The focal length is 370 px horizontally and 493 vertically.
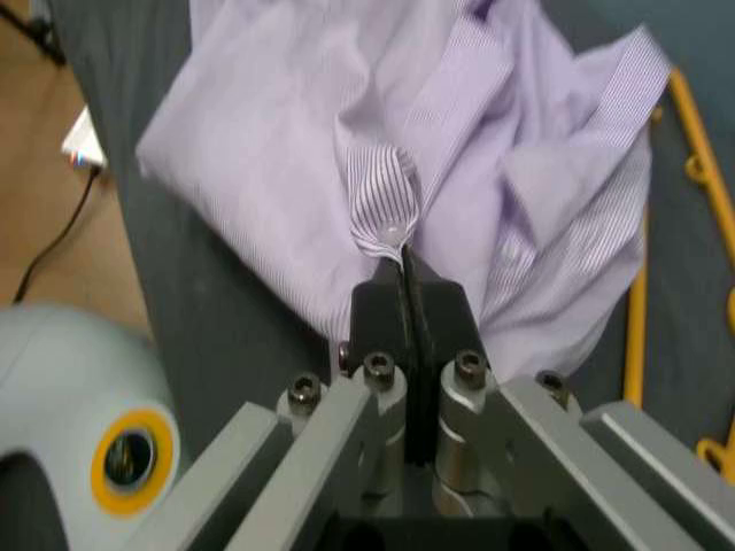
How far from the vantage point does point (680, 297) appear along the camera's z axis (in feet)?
1.04

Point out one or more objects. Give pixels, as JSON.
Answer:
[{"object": "lilac striped shirt", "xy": [482, 162]}]

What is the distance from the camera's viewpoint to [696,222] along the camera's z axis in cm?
35.2

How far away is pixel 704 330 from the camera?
30.8cm

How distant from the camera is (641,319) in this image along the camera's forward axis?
0.30 meters

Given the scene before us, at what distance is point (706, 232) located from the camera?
349mm

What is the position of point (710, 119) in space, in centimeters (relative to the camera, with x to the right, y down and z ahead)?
(37.3, -12.8, 39.7)

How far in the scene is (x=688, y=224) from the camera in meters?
0.35

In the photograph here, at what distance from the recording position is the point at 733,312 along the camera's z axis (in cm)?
31.1

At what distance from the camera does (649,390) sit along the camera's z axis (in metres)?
0.28

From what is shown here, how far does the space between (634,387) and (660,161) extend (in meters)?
0.21

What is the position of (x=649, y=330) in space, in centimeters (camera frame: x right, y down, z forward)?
(23.4, 3.2, 30.3)
